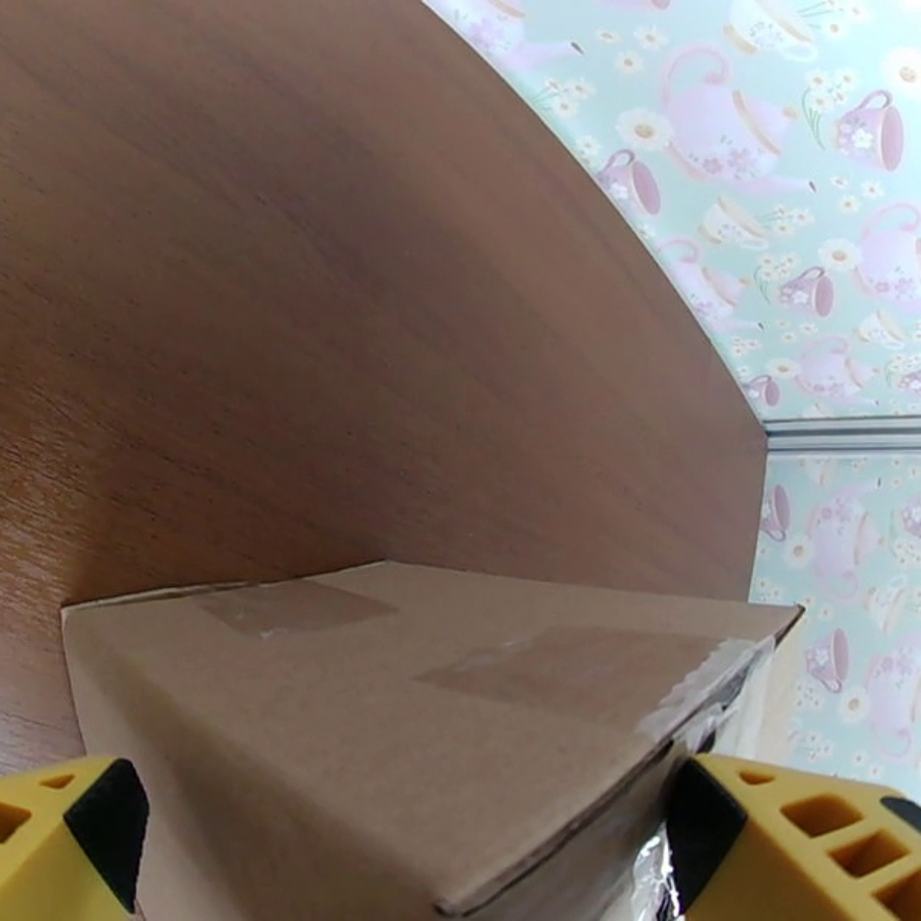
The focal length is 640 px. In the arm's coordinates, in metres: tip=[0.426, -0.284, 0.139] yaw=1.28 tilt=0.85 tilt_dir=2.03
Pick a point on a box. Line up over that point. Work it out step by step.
Box: at (385, 739)
Where the gripper would land: (425, 791)
Error right in the picture ≈ -0.007 m
Error up in the picture ≈ 0.010 m
Picture right, in the arm's axes = (cos(yaw), sin(yaw)) = (cos(1.28), sin(1.28)) = (0.287, 0.958)
Picture up, in the arm's axes = (-sin(yaw), cos(yaw)) = (-0.958, 0.287)
Move = error right × picture right + error up × picture up = -0.007 × (0.287, 0.958) + 0.010 × (-0.958, 0.287) = (-0.012, -0.004) m
Target = tip + move = (0.426, -0.284) + (-0.012, -0.004) = (0.414, -0.288) m
Distance to move = √((-0.012)² + (-0.004)²) = 0.013 m
Lined up already (within 0.02 m)? 0.013 < 0.02, so yes
